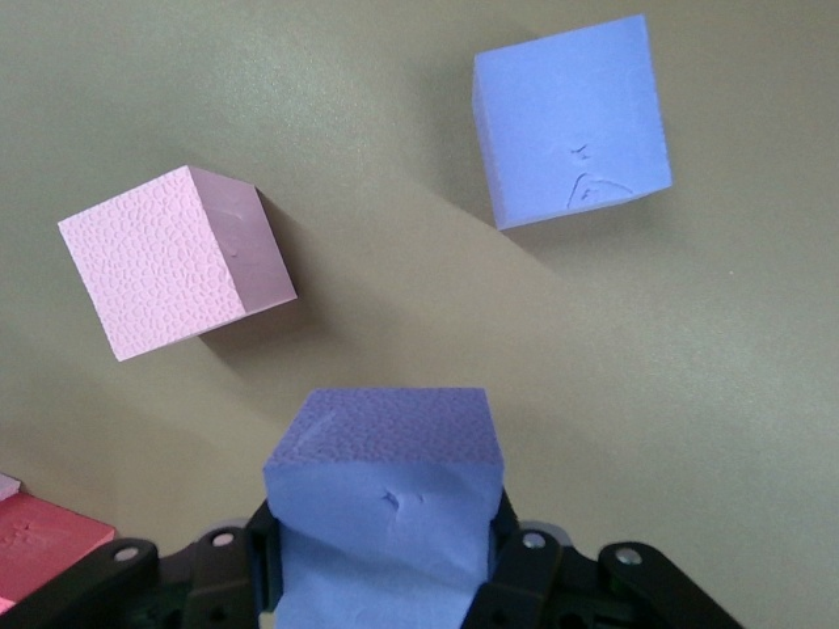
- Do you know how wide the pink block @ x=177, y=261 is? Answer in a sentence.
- It's about 82 mm across.
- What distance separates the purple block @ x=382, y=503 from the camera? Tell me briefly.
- Maybe 127 mm.
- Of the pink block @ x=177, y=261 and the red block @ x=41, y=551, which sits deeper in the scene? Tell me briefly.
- The red block, I'd say.
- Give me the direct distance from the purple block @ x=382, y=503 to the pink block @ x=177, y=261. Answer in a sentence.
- My estimate is 130 mm.
